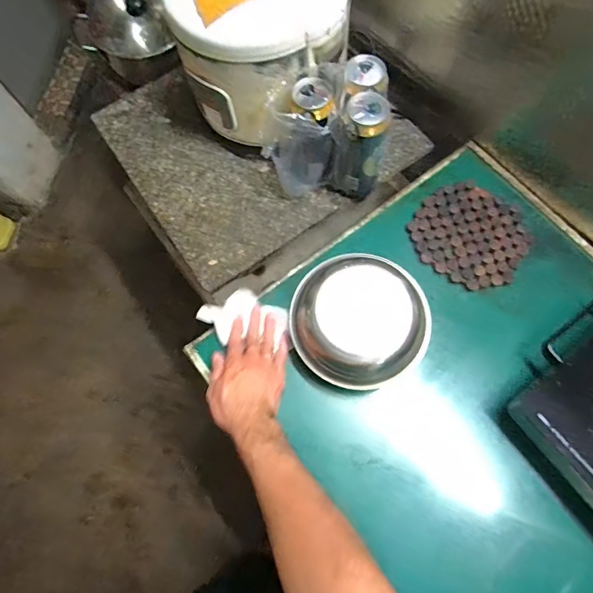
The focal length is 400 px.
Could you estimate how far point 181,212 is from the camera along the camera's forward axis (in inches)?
27.85

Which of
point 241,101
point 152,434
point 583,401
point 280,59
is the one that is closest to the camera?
point 583,401

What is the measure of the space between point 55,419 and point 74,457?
164 mm

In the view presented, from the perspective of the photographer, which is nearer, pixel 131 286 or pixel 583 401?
pixel 583 401

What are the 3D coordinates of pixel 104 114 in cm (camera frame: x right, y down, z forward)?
(-38.1, -36.1, 79.3)

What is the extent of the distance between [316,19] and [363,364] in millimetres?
449

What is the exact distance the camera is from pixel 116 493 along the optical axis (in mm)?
1441

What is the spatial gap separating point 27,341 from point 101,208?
0.713 metres

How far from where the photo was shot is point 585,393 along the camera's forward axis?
0.497m

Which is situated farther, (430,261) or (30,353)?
(30,353)

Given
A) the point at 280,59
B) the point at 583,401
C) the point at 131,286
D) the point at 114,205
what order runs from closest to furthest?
the point at 583,401
the point at 280,59
the point at 131,286
the point at 114,205

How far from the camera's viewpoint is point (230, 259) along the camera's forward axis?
66.4 centimetres

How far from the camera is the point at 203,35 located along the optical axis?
1.700ft

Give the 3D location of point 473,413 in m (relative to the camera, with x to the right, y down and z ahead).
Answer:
(0.247, 0.164, 0.557)

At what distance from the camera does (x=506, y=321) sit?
584 mm

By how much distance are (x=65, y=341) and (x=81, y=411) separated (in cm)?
29.0

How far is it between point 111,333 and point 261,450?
1334mm

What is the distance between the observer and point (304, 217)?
684mm

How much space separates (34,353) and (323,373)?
1.501m

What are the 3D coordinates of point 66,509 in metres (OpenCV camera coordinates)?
(-0.832, 0.769, 1.444)

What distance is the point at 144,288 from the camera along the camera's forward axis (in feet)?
5.100

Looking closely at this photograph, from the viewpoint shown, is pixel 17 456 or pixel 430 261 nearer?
pixel 430 261

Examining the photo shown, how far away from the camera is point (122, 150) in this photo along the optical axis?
76.2cm
